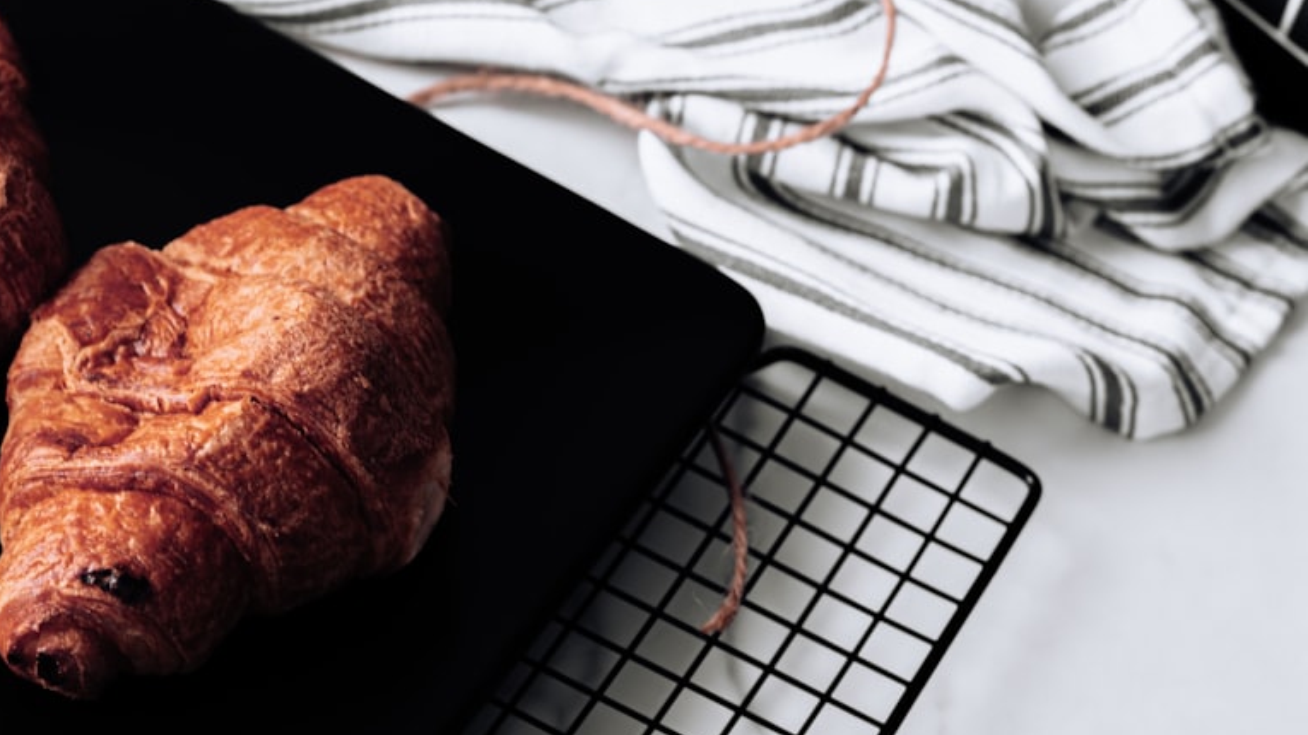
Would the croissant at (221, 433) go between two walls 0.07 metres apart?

no

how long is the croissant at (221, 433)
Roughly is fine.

0.13 metres end to end.

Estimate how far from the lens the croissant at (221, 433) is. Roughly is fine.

Its depth is about 0.74 metres.

